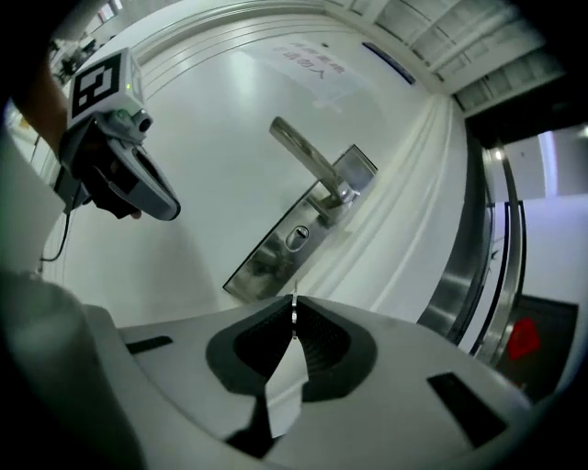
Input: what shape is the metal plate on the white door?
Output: a long rectangle
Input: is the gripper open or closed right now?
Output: it looks closed
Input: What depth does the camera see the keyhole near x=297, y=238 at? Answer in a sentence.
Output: The camera is 20.2 centimetres from the keyhole near x=297, y=238.
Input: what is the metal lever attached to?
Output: the lever is attached to the metal plate on the white door.
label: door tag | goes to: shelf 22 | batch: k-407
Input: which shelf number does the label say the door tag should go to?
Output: shelf 22
